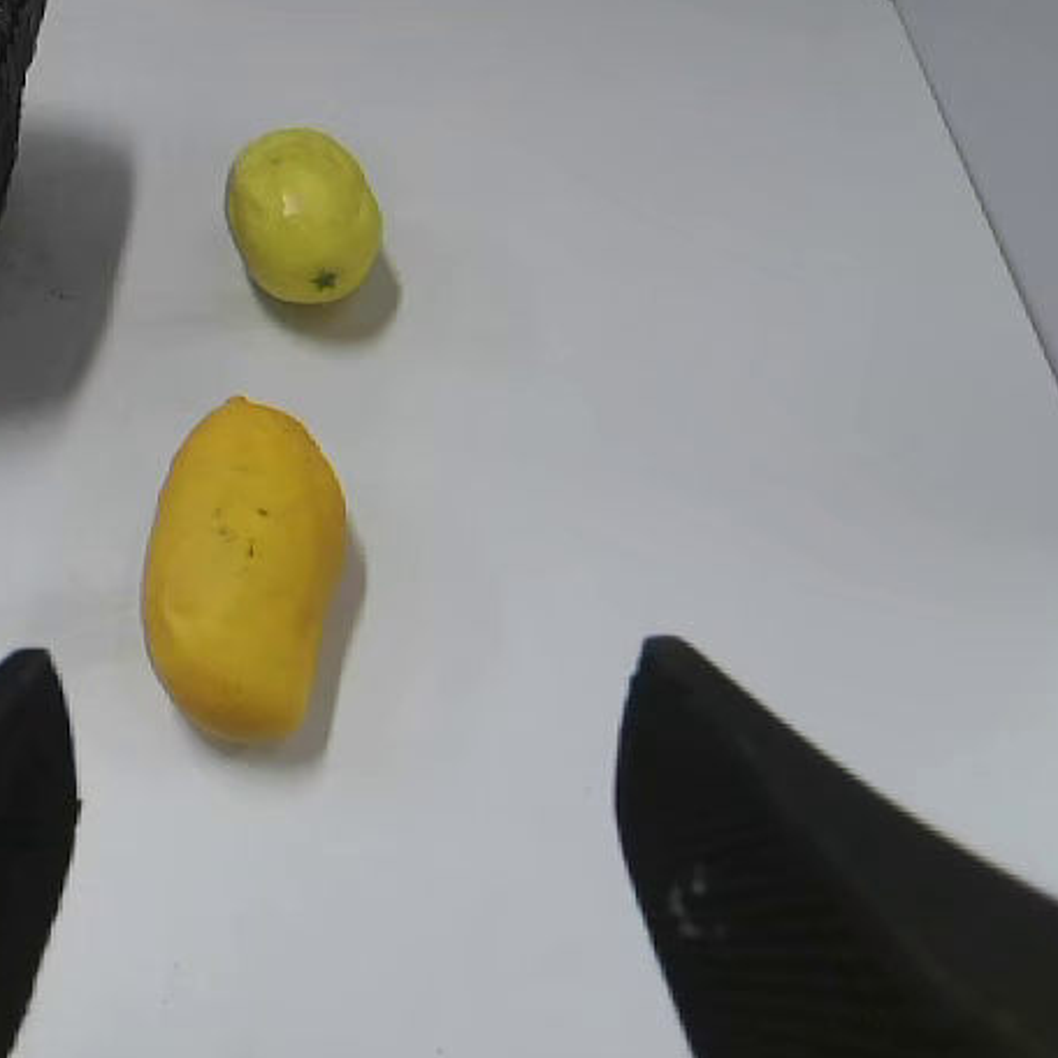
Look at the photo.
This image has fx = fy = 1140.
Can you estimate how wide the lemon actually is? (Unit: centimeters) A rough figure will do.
approx. 6 cm
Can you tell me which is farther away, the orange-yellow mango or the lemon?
the lemon
